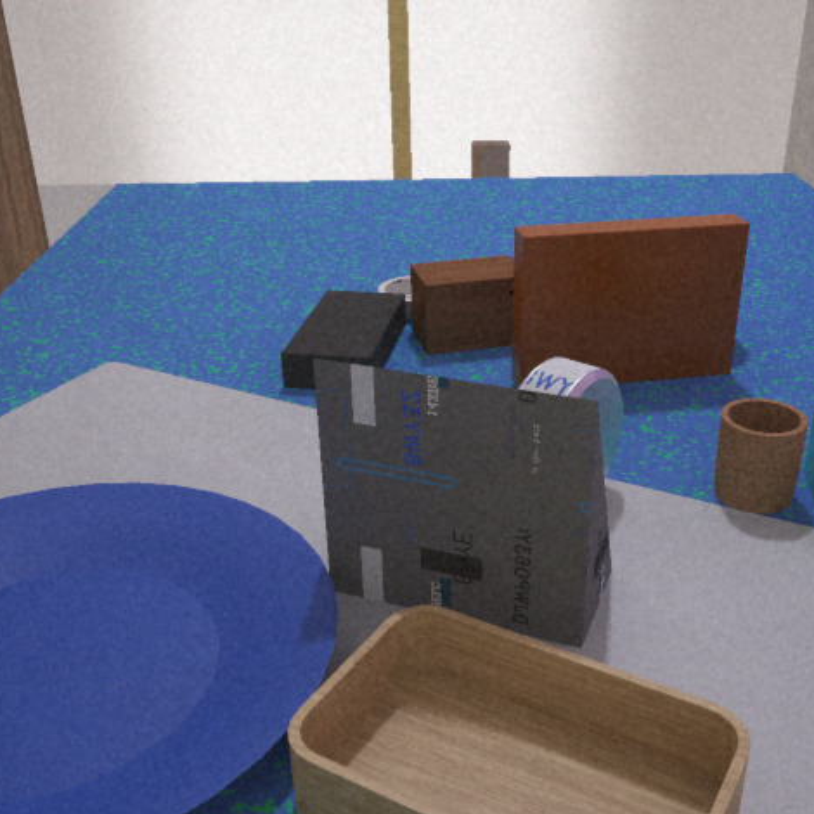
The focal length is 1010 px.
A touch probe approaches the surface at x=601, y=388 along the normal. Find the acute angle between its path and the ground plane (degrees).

1

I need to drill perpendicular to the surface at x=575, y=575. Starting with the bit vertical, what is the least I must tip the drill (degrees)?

90

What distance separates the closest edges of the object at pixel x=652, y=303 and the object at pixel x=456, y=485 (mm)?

190

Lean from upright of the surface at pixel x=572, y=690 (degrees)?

0

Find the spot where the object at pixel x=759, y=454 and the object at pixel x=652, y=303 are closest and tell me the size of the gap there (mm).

136

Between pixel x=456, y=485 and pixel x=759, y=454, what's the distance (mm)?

195

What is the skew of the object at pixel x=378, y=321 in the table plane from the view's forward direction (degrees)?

11

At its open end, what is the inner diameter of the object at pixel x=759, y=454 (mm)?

40

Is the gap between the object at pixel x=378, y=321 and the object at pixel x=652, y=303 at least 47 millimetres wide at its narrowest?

yes

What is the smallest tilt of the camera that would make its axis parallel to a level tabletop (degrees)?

27

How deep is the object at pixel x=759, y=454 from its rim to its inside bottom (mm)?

44

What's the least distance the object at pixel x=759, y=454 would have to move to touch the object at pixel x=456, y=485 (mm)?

98

